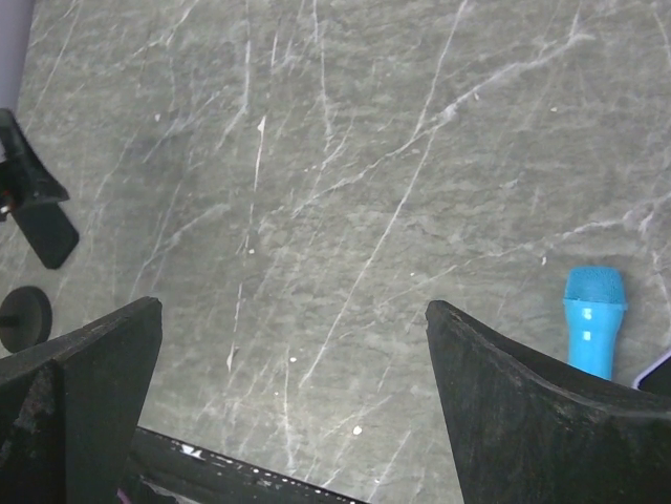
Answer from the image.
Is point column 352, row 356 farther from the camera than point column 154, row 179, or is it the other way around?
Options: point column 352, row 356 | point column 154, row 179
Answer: point column 154, row 179
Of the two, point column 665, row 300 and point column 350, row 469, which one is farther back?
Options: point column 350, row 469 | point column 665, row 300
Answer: point column 350, row 469
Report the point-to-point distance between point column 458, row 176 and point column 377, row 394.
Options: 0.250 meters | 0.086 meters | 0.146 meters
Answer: 0.250 meters
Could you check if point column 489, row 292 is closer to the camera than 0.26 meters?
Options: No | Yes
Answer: No
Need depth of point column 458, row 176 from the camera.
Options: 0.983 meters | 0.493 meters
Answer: 0.493 meters
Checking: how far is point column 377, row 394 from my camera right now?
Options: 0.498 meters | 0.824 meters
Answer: 0.498 meters
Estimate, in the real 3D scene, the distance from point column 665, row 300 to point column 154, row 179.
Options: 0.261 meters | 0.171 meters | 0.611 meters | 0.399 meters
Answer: 0.611 meters
